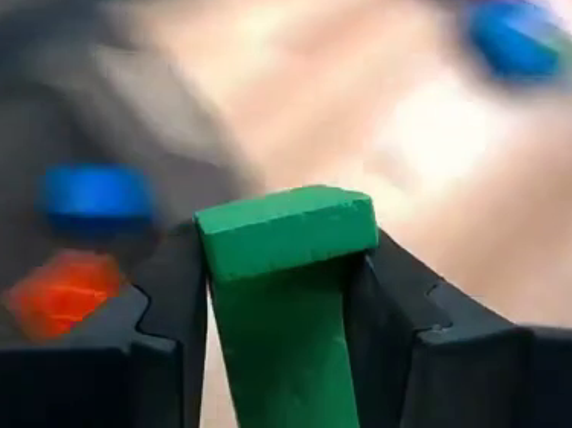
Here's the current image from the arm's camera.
Measured across, the blue block near (96, 192) comes to 0.044m.
Comparing how far the green block near (286, 232) and the orange-red block near (67, 293) are from the camera, the farther is the orange-red block.
The scene depth at the blue block near (96, 192) is 0.207m.
